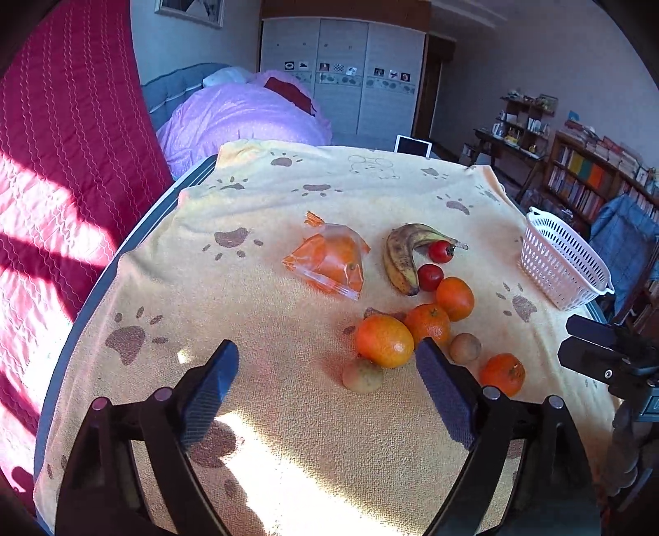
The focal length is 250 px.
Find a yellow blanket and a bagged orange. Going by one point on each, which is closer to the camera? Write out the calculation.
Yellow blanket: at (296, 454), depth ≈ 13.0 cm
Bagged orange: at (328, 259), depth ≈ 21.2 cm
Comparison: 13.0 < 21.2
Closer to the camera: yellow blanket
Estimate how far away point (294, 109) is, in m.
1.150
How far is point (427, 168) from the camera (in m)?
0.519
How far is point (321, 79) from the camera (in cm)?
287.7
